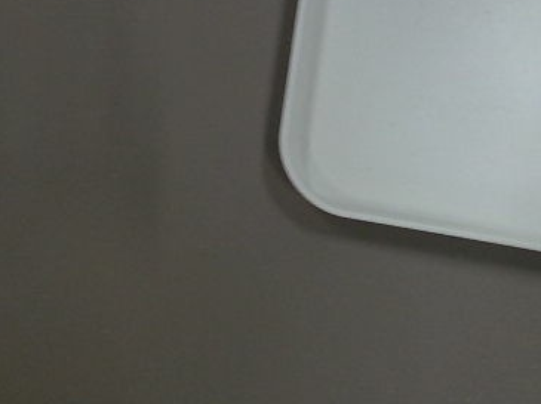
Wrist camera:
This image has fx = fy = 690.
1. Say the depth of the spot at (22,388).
Its depth is about 11.8in.
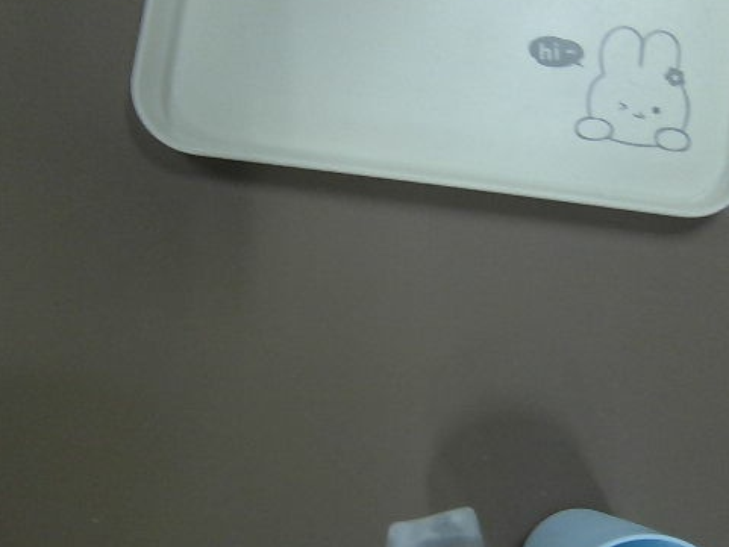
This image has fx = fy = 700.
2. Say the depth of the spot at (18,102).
Its depth is about 13.8in.
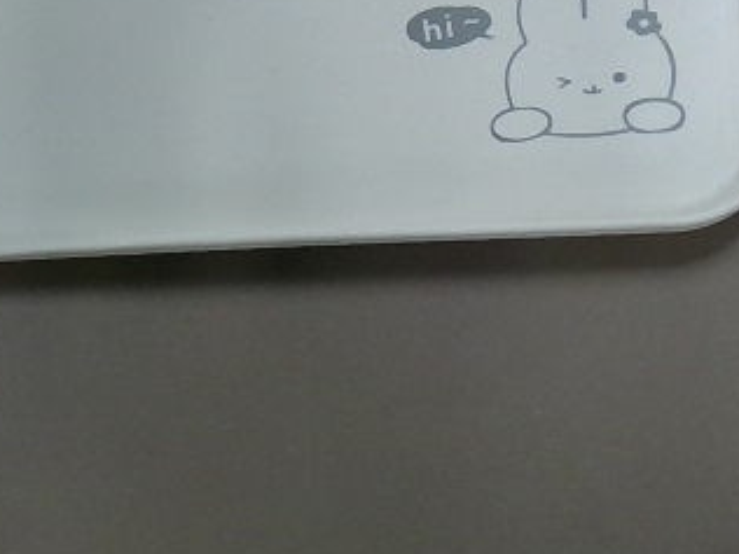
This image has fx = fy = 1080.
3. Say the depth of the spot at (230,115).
Its depth is about 14.4in.
